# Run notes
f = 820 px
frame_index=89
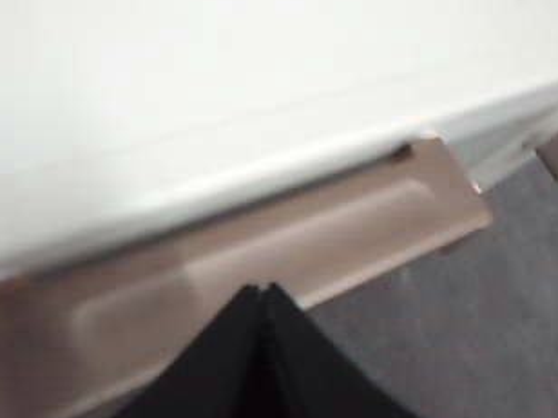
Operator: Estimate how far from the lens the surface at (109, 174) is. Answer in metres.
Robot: about 0.15 m
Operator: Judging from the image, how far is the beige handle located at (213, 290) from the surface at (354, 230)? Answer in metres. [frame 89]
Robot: about 0.04 m
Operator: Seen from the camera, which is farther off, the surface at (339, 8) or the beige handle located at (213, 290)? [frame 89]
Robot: the surface at (339, 8)
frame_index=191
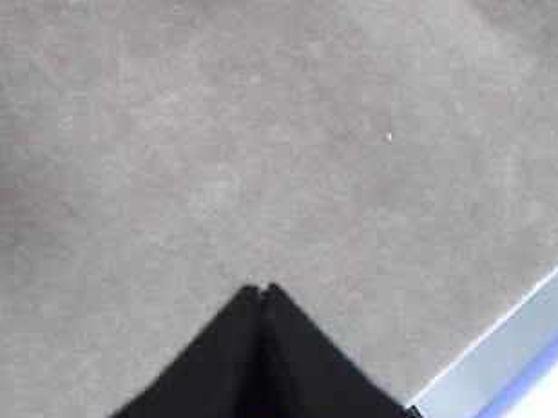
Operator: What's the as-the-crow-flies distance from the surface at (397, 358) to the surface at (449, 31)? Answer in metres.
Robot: about 0.16 m
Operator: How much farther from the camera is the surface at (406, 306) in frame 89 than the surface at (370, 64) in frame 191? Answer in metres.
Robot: 0.07 m
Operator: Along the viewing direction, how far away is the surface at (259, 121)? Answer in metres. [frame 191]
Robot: about 0.35 m
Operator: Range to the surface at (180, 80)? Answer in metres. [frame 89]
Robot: about 0.17 m
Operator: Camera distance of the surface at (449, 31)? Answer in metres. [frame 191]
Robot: about 0.40 m
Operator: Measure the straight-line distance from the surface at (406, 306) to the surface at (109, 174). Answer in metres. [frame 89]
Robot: about 0.32 m
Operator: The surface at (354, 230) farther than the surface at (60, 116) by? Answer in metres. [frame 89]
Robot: about 0.04 m
